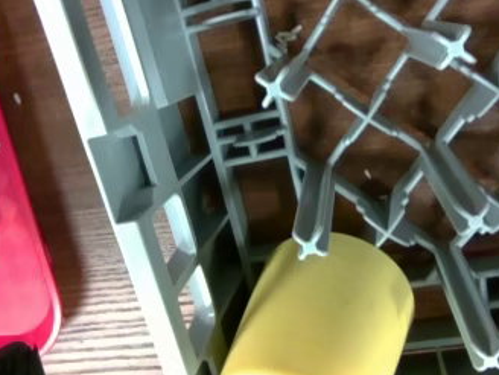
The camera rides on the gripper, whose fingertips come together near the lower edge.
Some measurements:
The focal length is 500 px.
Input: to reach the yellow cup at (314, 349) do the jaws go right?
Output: yes
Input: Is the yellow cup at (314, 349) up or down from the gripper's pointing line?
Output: down
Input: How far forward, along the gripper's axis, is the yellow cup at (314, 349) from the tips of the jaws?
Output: 65 mm
